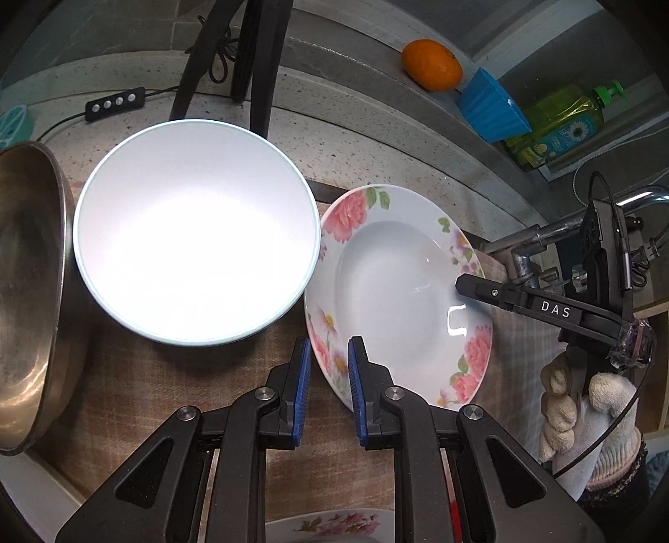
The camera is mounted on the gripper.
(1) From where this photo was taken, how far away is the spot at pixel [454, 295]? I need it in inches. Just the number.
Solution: 8.2
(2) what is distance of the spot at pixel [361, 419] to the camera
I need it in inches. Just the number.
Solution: 2.8
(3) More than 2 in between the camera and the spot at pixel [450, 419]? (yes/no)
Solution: yes
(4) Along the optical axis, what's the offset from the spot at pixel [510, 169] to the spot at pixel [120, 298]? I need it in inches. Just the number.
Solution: -10.0
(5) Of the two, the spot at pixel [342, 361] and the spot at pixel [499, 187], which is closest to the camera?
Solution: spot at pixel [342, 361]
